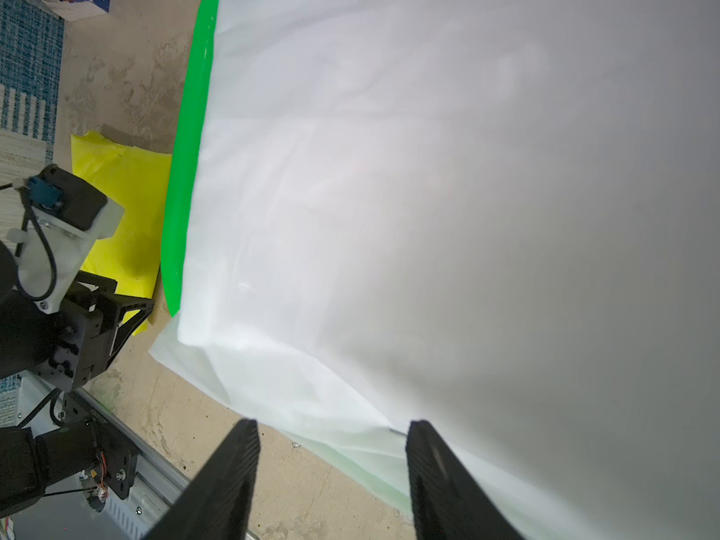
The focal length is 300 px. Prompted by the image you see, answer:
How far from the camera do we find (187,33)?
1.136ft

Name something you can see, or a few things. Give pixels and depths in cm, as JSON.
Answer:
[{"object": "white translucent sheet", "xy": [420, 211], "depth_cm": 11.2}]

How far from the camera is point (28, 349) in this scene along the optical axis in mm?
193

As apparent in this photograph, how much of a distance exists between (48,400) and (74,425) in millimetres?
107

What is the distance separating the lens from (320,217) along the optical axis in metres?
0.126

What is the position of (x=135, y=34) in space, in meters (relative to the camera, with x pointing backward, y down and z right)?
(-0.392, -0.307, -0.314)

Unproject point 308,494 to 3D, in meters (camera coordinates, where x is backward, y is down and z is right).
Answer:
(-0.278, 0.194, -0.048)

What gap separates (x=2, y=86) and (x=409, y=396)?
2.624 feet

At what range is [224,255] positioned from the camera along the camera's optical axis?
0.153 metres

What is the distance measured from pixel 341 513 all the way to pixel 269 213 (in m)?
0.257

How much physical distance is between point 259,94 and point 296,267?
82 mm

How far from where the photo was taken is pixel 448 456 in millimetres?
79

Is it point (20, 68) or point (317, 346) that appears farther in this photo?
point (20, 68)

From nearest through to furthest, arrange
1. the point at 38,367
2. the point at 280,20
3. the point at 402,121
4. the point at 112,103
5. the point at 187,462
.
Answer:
the point at 402,121, the point at 280,20, the point at 38,367, the point at 187,462, the point at 112,103

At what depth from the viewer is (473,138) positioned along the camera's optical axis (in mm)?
104

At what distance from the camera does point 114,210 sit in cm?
22.5

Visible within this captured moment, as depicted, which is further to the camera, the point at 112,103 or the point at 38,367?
the point at 112,103

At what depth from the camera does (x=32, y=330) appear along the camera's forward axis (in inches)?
7.63
